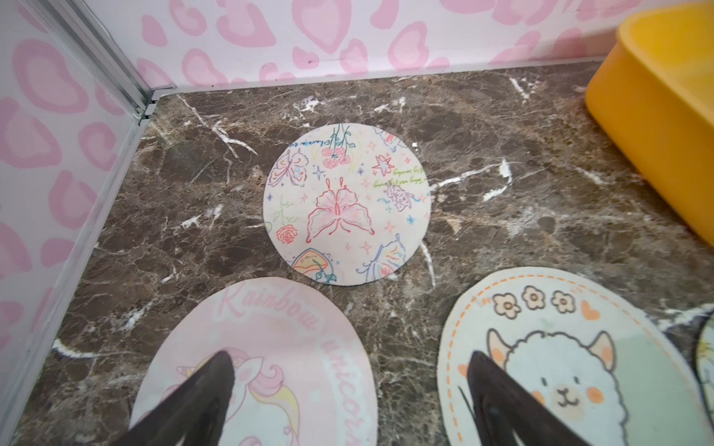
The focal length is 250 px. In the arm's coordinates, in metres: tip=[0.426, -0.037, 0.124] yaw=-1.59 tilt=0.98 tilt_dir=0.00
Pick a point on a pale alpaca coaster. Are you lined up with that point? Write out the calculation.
Pale alpaca coaster: at (579, 367)
Where the gripper would land if it went straight down: (355, 367)
Offset right in the image ≈ 0.164 m
Offset up in the image ≈ -0.001 m
Image right, in the arm's axes = (cos(yaw), sin(yaw)) = (cos(-1.59), sin(-1.59)) = (-0.019, -1.000)
Image up, in the arm's axes = (-sin(yaw), cos(yaw)) = (1.000, -0.019)
Move = offset right × image right + offset up × image up = 0.164 × (-0.019, -1.000) + (-0.001) × (1.000, -0.019) = (-0.004, -0.164) m
Goal = tip + move = (0.426, -0.037) + (-0.004, -0.164) = (0.422, -0.201) m
Length of the move = √((-0.004)² + (-0.164)²) = 0.164 m
Lined up (within 0.02 m)? 0.164 ≥ 0.02, so no
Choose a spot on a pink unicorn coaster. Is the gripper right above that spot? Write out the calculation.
Pink unicorn coaster: at (270, 348)
Where the gripper would land if it went straight down: (355, 367)
Offset right in the image ≈ -0.066 m
Offset up in the image ≈ 0.012 m
Image right, in the arm's axes = (cos(yaw), sin(yaw)) = (cos(-1.59), sin(-1.59)) = (-0.019, -1.000)
Image up, in the arm's axes = (-sin(yaw), cos(yaw)) = (1.000, -0.019)
Move = offset right × image right + offset up × image up = -0.066 × (-0.019, -1.000) + 0.012 × (1.000, -0.019) = (0.013, 0.066) m
Goal = tip + move = (0.426, -0.037) + (0.013, 0.066) = (0.439, 0.029) m
Length of the move = √(0.013² + 0.066²) = 0.067 m
Lined up (within 0.02 m)? 0.067 ≥ 0.02, so no
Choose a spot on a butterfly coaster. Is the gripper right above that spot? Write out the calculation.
Butterfly coaster: at (346, 205)
Where the gripper would land if it went straight down: (355, 367)
Offset right in the image ≈ -0.008 m
Offset up in the image ≈ 0.132 m
Image right, in the arm's axes = (cos(yaw), sin(yaw)) = (cos(-1.59), sin(-1.59)) = (-0.019, -1.000)
Image up, in the arm's axes = (-sin(yaw), cos(yaw)) = (1.000, -0.019)
Move = offset right × image right + offset up × image up = -0.008 × (-0.019, -1.000) + 0.132 × (1.000, -0.019) = (0.132, 0.005) m
Goal = tip + move = (0.426, -0.037) + (0.132, 0.005) = (0.558, -0.032) m
Length of the move = √(0.132² + 0.005²) = 0.132 m
Lined up (within 0.02 m)? 0.132 ≥ 0.02, so no
